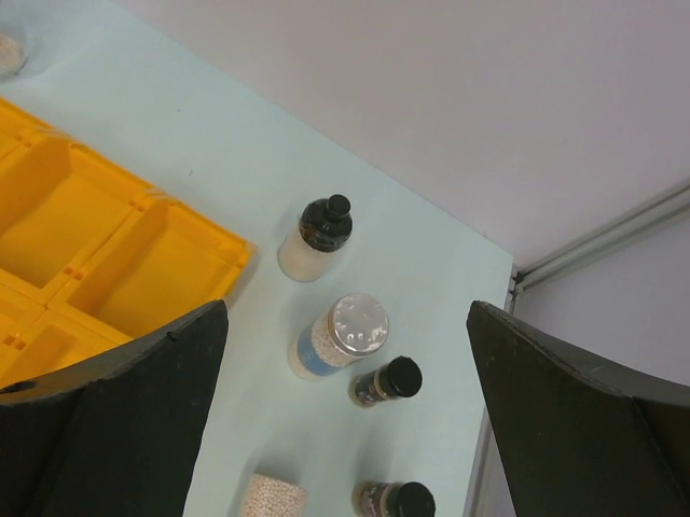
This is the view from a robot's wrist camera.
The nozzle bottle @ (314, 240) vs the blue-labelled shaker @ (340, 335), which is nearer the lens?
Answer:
the blue-labelled shaker
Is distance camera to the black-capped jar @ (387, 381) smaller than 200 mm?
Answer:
no
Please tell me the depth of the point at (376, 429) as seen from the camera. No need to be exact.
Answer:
500 mm
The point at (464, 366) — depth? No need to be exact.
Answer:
585 mm
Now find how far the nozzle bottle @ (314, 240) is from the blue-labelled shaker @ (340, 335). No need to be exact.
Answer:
127 mm
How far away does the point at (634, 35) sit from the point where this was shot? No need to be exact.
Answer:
415 mm
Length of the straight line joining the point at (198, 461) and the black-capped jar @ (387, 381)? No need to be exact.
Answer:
204 mm
